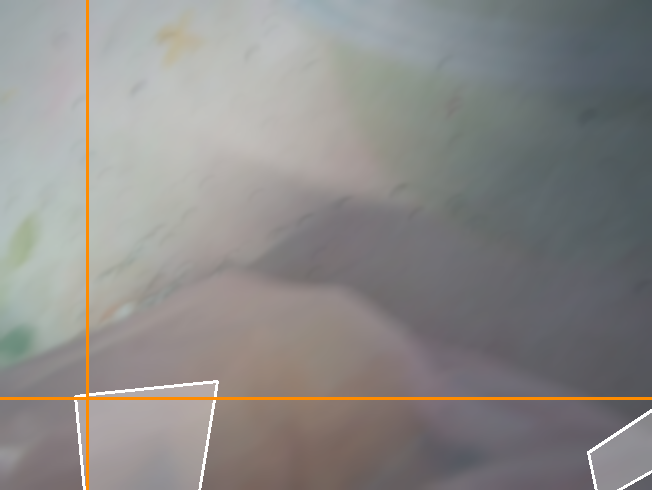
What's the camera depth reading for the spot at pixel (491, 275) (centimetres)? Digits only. 10.1
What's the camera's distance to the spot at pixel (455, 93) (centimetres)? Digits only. 10.6
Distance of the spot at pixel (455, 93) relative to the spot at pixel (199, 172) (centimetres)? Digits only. 11.2
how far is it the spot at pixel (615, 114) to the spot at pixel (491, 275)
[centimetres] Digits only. 6.2
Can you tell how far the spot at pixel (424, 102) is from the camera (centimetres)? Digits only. 10.8
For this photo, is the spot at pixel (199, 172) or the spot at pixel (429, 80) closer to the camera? spot at pixel (429, 80)
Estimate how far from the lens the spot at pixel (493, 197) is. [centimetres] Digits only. 10.2
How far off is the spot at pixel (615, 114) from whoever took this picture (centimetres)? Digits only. 9.5
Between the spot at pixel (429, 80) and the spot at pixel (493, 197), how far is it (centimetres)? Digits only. 4.8
